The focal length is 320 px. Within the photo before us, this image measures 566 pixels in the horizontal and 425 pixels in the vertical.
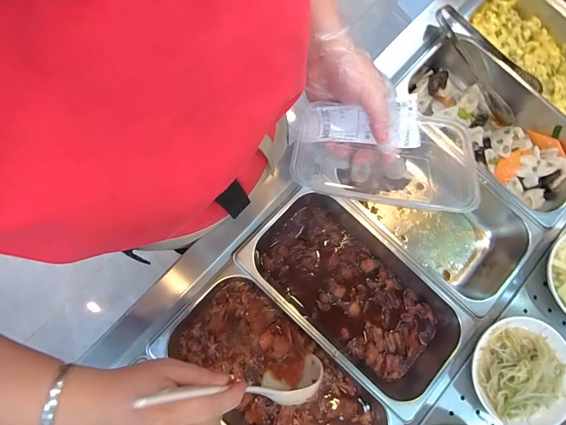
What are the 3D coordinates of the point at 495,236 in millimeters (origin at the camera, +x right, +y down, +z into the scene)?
(347, 40, 535)

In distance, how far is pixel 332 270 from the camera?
0.494 metres

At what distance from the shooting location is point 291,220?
50.0 cm

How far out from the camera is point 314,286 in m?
0.488

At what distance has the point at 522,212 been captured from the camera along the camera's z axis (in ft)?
1.626

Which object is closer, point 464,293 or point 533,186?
point 464,293

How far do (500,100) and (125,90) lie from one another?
1.919 feet

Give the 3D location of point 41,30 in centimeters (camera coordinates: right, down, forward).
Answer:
(-11.0, -8.2, 14.8)

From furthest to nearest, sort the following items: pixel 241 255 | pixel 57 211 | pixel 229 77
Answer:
pixel 241 255 > pixel 229 77 > pixel 57 211

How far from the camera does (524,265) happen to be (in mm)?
492

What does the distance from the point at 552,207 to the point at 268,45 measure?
1.812 feet

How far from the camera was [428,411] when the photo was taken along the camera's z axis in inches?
17.36

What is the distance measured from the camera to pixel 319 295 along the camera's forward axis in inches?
19.17

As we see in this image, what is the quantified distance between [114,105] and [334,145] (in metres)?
0.233

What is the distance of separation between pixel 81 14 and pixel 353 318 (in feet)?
1.531

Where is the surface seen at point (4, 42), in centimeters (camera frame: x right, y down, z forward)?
(-12.2, -7.4, 14.2)

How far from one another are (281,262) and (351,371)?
6.96 inches

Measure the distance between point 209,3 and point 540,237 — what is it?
0.547 meters

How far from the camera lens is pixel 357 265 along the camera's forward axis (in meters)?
0.501

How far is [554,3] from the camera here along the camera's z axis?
0.576m

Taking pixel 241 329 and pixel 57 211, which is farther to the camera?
pixel 241 329

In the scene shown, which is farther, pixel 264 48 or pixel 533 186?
pixel 533 186

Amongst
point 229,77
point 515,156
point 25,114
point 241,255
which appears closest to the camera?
point 25,114
